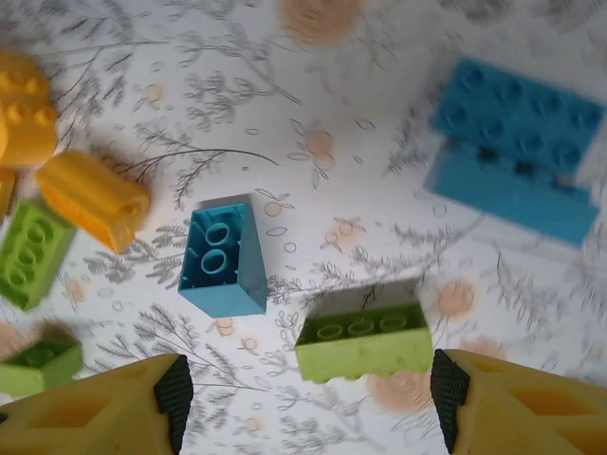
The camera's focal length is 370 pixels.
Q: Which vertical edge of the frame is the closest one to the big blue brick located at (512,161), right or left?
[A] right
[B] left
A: A
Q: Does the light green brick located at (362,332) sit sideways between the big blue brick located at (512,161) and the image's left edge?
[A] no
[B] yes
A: B
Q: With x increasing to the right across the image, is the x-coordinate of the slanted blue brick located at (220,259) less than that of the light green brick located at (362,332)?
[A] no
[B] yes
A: B
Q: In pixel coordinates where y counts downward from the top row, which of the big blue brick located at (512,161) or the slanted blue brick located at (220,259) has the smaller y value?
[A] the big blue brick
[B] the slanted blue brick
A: A
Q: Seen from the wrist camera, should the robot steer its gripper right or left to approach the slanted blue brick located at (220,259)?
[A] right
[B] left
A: B
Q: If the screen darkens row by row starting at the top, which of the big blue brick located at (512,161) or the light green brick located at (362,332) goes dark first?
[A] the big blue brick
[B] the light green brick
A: A
